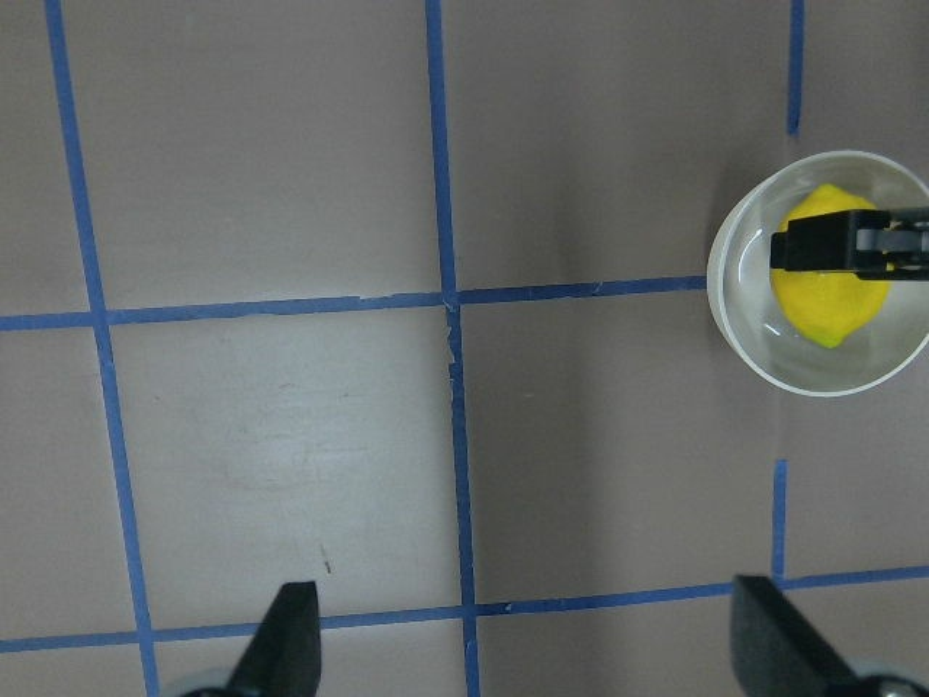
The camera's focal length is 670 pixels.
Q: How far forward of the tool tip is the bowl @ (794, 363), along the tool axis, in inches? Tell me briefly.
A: Roughly 11.7 inches ahead of the tips.
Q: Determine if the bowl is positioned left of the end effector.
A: Nope
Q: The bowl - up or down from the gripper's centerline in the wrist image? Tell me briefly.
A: The gripper should go up.
